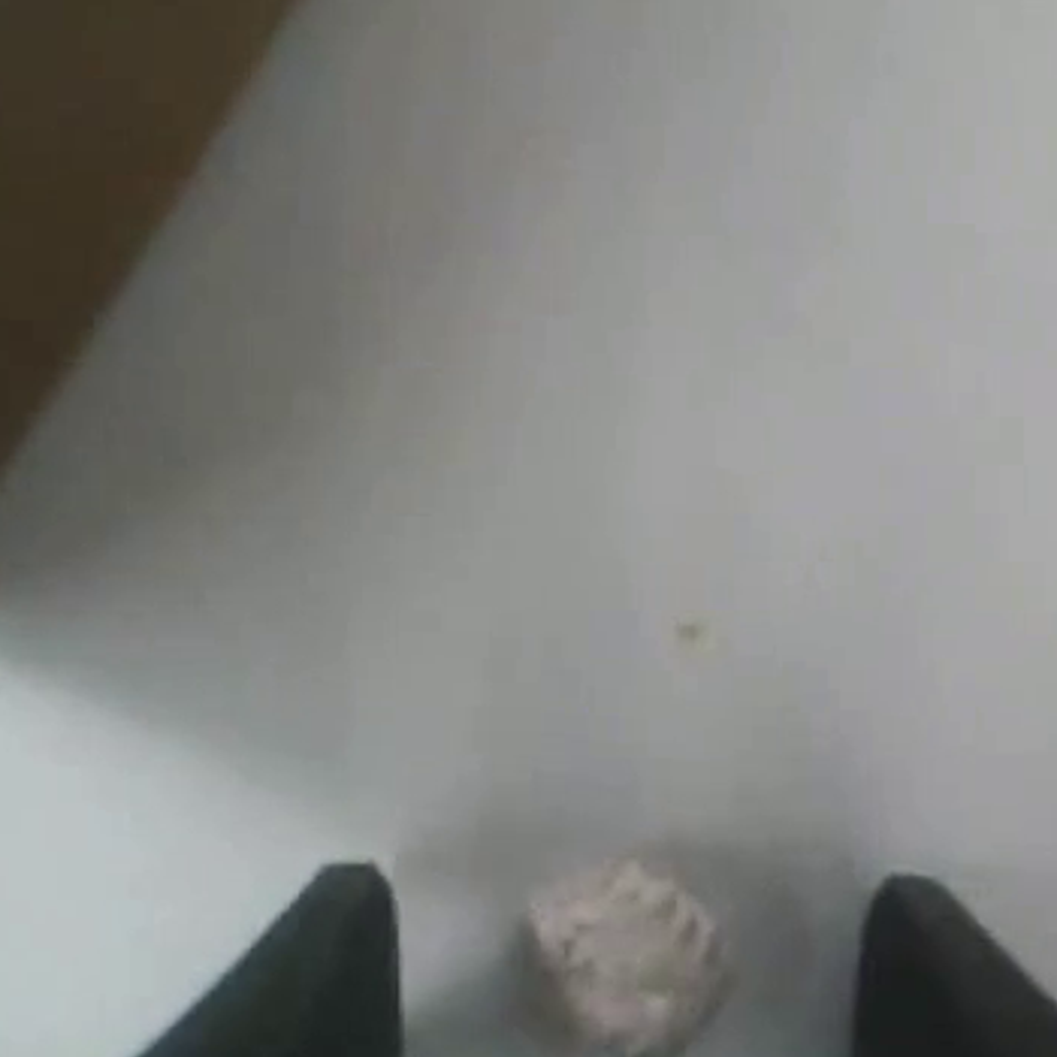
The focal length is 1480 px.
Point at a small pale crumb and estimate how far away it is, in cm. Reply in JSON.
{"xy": [623, 964], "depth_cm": 12.2}
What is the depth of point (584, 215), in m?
0.13
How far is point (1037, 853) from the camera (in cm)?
12.5
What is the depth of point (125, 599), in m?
0.13
